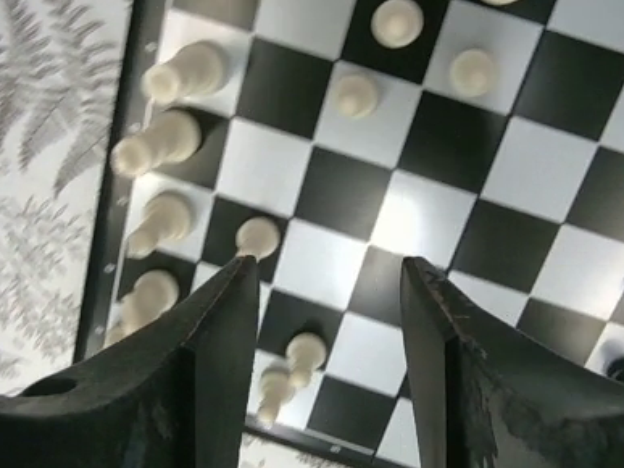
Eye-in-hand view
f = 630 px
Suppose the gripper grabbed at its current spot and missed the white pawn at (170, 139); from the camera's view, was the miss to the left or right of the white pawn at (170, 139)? right
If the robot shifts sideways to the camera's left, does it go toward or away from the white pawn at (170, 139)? toward
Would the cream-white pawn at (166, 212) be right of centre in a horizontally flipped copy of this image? yes
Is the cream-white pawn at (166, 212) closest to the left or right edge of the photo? left
